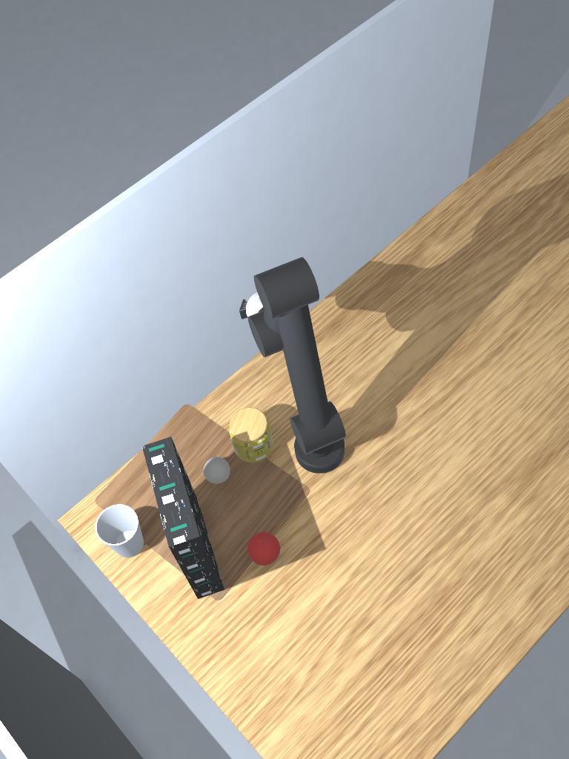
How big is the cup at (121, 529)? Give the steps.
Actual span ≈ 11.4 cm
Edges: (102, 511), (141, 549)
Apparent span = √((141 - 102)² + (549 - 511)²) = 54 px
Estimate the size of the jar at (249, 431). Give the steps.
Actual span ≈ 12.0 cm
Edges: (244, 408), (257, 461)
Apparent span = √((257 - 244)² + (461 - 408)²) = 55 px
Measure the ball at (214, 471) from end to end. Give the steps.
Actual span ≈ 5.4 cm
Edges: (207, 479), (225, 461)
Apparent span = √((225 - 207)² + (479 - 461)²) = 25 px
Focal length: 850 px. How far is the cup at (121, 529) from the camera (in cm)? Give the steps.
Depth = focal length · actual span / apparent span = 850 · 11.4 / 54 = 179.4 cm
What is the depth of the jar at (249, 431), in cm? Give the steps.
Depth = focal length · actual span / apparent span = 850 · 12.0 / 55 = 185.5 cm
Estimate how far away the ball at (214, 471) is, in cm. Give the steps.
Depth = focal length · actual span / apparent span = 850 · 5.4 / 25 = 183.6 cm
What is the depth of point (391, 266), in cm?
208.2
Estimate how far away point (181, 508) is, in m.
1.466
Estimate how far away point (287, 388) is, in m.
1.925
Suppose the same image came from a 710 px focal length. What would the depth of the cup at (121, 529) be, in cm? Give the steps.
Depth = focal length · actual span / apparent span = 710 · 11.4 / 54 = 149.9 cm
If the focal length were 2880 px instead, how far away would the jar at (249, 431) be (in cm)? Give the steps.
Depth = focal length · actual span / apparent span = 2880 · 12.0 / 55 = 628.4 cm
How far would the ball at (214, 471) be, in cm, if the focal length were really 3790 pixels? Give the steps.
Depth = focal length · actual span / apparent span = 3790 · 5.4 / 25 = 818.6 cm
